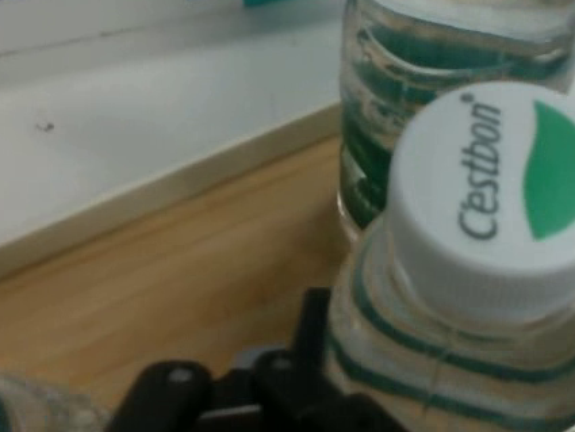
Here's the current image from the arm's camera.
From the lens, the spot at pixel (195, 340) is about 297 mm away.
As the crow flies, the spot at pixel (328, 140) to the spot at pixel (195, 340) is 94 mm.
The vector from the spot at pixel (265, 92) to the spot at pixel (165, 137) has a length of 46 mm.
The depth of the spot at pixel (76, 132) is 338 mm.
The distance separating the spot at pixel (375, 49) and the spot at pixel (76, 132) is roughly 182 mm.
